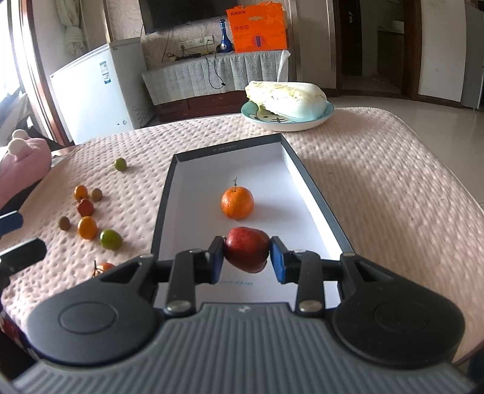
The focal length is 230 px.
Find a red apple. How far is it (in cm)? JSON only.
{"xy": [246, 249], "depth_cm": 12.3}
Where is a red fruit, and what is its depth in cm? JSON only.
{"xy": [84, 207], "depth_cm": 30.2}
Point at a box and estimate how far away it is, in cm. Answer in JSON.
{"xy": [257, 26], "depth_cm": 133.3}
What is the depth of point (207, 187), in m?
0.319
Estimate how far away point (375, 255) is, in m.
0.198
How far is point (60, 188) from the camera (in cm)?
40.0
